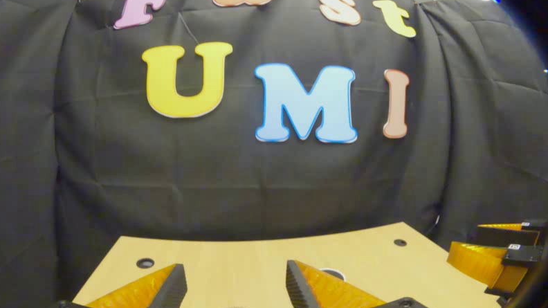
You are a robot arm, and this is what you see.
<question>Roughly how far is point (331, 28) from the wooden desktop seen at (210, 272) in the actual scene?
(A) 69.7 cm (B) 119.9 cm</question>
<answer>(B) 119.9 cm</answer>
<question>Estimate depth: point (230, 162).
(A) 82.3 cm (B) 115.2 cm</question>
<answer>(A) 82.3 cm</answer>
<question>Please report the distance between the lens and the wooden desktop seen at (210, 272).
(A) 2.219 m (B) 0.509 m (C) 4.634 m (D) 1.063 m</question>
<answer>(B) 0.509 m</answer>
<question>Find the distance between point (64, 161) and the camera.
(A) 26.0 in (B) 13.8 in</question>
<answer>(A) 26.0 in</answer>
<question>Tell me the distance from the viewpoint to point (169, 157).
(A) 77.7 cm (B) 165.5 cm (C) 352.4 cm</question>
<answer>(A) 77.7 cm</answer>
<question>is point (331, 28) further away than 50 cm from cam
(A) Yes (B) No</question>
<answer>(A) Yes</answer>
